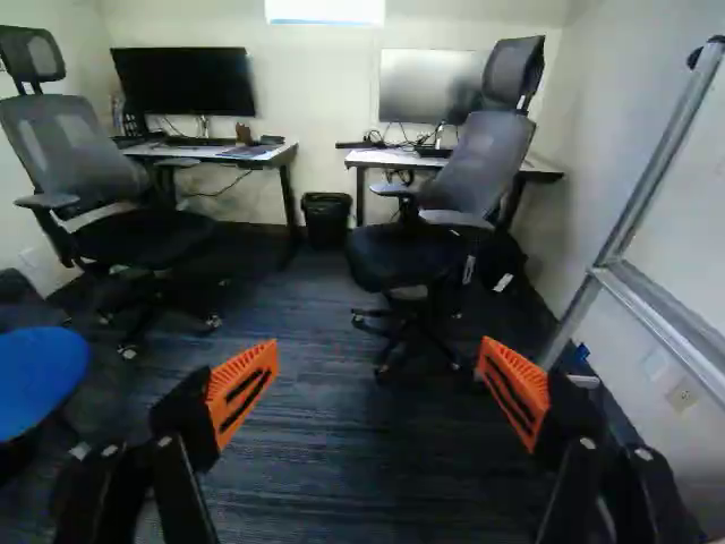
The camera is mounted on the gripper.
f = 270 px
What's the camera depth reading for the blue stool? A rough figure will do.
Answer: 0.6 m
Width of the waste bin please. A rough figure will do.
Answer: 0.3 m
